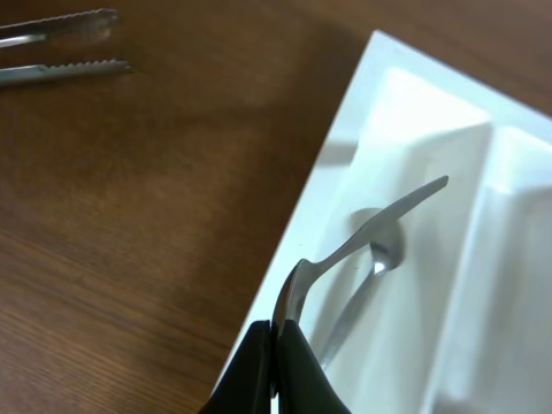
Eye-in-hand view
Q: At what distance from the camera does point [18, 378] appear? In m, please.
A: Depth: 0.190 meters.
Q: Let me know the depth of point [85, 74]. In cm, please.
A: Close to 24.5 centimeters.
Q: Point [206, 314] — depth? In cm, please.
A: Its depth is about 21.4 centimeters.
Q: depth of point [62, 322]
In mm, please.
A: It's about 200 millimeters away.
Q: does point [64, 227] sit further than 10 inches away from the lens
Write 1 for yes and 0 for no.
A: 0
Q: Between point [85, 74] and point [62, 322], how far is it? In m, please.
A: Straight line: 0.157 meters.
